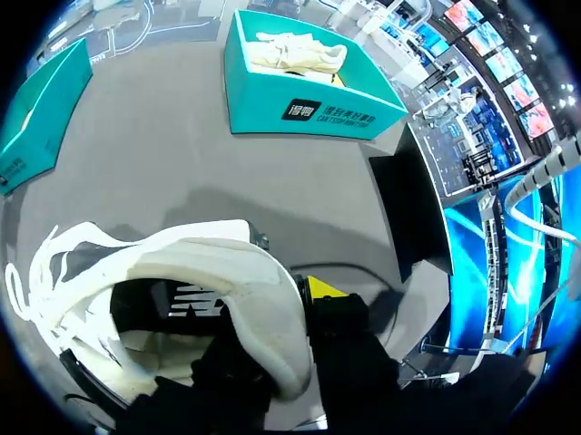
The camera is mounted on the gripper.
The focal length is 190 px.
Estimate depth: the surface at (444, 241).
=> approx. 28.8 cm
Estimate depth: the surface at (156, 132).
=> approx. 25.4 cm
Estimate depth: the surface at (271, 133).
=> approx. 34.6 cm
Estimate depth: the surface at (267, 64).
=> approx. 33.4 cm
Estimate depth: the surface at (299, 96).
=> approx. 25.8 cm
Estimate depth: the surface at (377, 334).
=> approx. 32.6 cm
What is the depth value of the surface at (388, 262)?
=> approx. 38.5 cm
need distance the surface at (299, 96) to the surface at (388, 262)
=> approx. 37.8 cm
